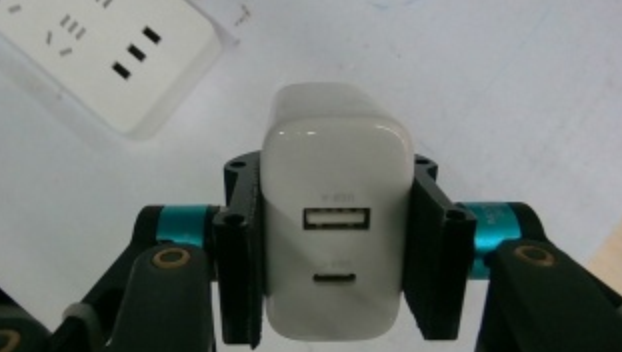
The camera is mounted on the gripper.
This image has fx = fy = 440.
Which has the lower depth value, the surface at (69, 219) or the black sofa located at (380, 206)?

I can't spot any black sofa.

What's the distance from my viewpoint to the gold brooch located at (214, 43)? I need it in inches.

I can't find the gold brooch in this picture.

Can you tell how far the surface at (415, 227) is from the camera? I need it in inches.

The surface at (415, 227) appears at a camera distance of 3.8 inches.

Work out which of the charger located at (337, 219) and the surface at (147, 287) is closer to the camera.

Of the charger located at (337, 219) and the surface at (147, 287), the lower depth value goes to the surface at (147, 287).

